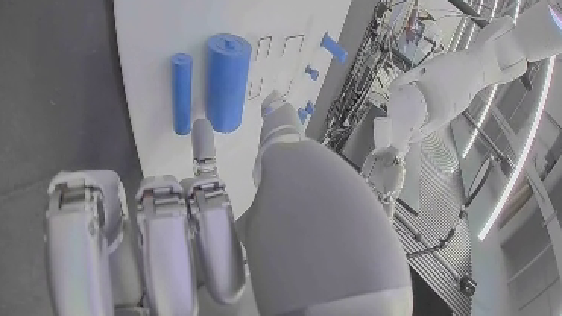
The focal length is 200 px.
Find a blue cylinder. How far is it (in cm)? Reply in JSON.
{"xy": [228, 55], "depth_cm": 13.1}
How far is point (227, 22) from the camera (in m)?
0.144
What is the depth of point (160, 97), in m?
0.136
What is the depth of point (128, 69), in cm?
10.6
